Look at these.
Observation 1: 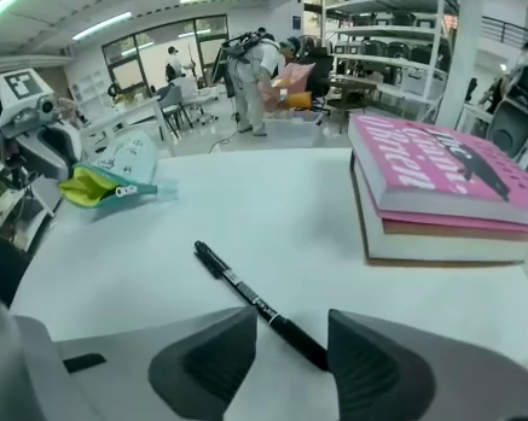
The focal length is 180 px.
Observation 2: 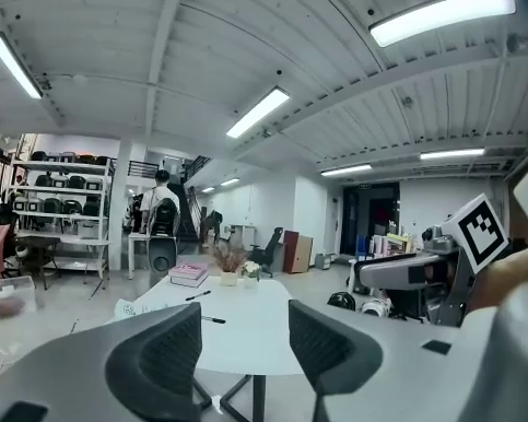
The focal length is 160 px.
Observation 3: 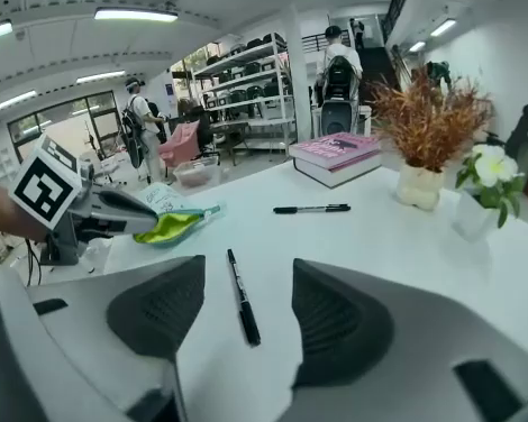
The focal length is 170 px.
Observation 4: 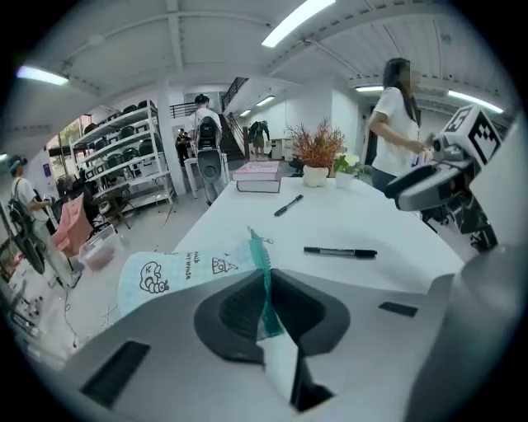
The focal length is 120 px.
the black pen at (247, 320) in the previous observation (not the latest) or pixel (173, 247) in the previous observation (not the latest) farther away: pixel (173, 247) in the previous observation (not the latest)
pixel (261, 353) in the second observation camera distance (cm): 36
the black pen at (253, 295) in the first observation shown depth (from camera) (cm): 13
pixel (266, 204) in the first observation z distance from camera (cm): 21
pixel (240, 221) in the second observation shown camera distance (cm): 511
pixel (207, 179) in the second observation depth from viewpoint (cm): 518
